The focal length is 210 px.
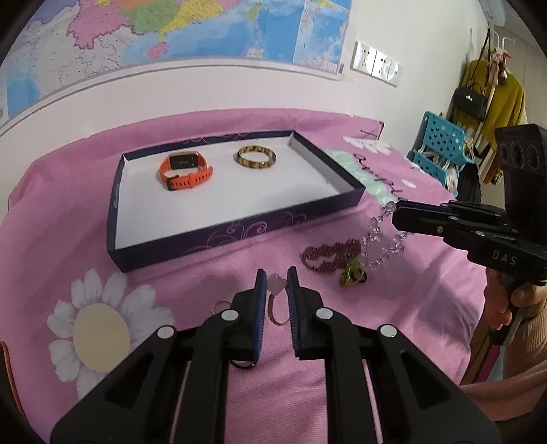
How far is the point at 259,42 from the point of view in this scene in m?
0.300

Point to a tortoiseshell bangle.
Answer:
(256, 157)

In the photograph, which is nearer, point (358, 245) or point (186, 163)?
point (358, 245)

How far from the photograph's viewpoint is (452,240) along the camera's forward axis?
10.9cm

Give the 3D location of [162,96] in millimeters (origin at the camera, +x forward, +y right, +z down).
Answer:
(296, -206, -227)

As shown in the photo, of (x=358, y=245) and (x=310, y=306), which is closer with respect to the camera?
(x=310, y=306)

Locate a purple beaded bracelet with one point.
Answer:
[328,256]

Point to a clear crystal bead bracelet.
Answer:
[379, 239]

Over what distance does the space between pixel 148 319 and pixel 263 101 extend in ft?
1.441

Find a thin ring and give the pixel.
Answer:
[222,304]

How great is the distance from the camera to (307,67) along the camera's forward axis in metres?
0.382

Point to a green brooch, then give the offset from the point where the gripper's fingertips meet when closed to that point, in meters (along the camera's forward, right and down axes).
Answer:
(352, 271), offset (0.060, 0.075, 0.015)

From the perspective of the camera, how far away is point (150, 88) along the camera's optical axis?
27.2 centimetres

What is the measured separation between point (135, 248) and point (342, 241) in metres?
0.205

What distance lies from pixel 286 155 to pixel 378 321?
28.8 cm

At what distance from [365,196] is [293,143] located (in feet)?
0.538

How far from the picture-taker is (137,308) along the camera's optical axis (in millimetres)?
133

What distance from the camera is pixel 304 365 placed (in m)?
0.127

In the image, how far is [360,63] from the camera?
416 mm

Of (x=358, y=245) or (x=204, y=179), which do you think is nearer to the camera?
(x=358, y=245)

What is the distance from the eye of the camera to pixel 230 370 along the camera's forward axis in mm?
117

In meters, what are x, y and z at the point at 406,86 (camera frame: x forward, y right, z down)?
(0.546, 0.485, -0.493)

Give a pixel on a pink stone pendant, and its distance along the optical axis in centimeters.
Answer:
[278,284], 12.8 centimeters
